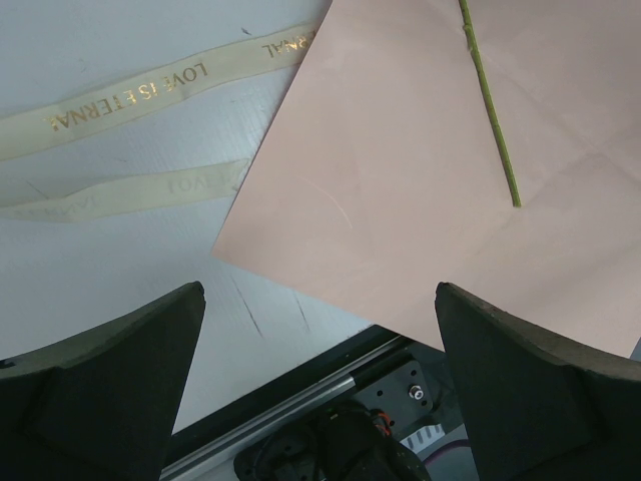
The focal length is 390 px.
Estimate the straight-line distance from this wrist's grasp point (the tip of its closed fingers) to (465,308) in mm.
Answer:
54

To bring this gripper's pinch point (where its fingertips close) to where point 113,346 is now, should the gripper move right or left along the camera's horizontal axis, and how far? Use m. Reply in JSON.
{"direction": "left", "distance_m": 0.044}

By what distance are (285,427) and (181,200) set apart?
0.223 meters

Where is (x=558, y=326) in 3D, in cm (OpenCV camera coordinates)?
(27.8, 9.3, 45.8)

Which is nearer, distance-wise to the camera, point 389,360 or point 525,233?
point 389,360

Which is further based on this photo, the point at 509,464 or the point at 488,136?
the point at 488,136

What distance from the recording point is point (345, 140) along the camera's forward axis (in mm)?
325

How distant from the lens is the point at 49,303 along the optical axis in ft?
0.901

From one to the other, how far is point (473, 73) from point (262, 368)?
0.324 m

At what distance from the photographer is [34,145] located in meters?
0.254

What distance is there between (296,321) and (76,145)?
0.212m

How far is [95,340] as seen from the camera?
89 millimetres

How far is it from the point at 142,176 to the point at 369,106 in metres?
0.186

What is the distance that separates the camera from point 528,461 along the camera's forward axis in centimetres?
8.3

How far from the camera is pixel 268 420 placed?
0.353 meters

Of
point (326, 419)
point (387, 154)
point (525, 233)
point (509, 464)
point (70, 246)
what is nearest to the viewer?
point (509, 464)

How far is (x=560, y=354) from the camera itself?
0.258 feet

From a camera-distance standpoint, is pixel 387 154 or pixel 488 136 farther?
pixel 488 136

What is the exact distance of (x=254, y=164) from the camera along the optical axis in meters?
0.304

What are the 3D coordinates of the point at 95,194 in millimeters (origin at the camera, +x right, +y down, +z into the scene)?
(-158, -36, 271)

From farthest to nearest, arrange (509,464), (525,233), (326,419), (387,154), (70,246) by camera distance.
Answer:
(525,233)
(326,419)
(387,154)
(70,246)
(509,464)

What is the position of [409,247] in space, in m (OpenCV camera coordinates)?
(0.081, 0.000, 0.367)

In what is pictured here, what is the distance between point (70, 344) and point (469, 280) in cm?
37.5

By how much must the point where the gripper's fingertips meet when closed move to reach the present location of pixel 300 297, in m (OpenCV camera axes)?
(-0.017, 0.026, 0.191)

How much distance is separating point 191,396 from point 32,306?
0.136 meters

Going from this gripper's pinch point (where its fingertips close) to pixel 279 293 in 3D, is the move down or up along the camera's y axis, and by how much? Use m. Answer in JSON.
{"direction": "down", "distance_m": 0.022}

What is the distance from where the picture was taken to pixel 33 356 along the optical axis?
8.1 centimetres
